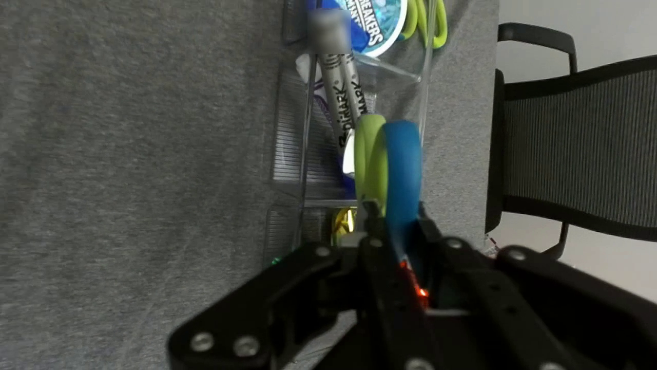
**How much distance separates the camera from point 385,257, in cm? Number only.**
11.8

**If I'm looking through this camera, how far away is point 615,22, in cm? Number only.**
135.6

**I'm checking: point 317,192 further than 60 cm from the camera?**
Nope.

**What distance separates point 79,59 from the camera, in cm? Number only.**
21.1

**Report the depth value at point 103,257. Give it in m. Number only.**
0.230

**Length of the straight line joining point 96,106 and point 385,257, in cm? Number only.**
19.5

